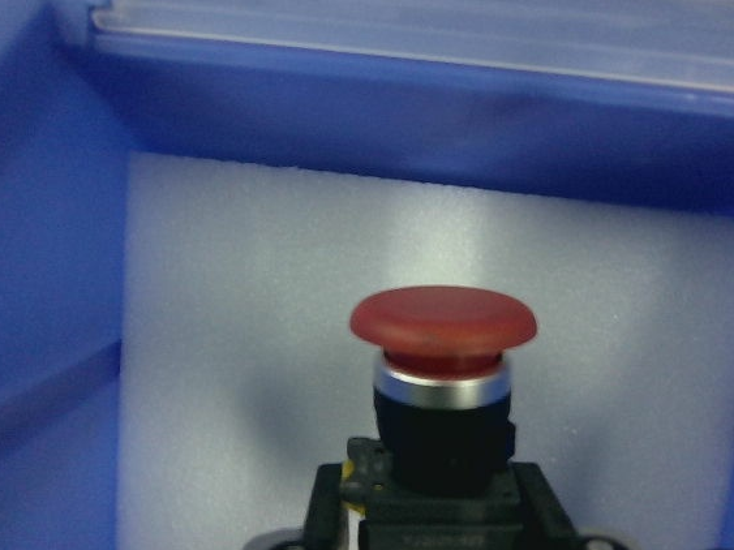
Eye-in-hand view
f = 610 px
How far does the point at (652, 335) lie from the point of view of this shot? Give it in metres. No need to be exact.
0.16 m.
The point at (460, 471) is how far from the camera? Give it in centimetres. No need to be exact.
13 cm.
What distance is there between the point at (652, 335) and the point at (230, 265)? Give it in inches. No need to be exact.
5 in.
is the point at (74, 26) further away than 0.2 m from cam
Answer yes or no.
No.
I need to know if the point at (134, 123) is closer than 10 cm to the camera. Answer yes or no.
No.
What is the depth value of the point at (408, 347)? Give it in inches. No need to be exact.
5 in.
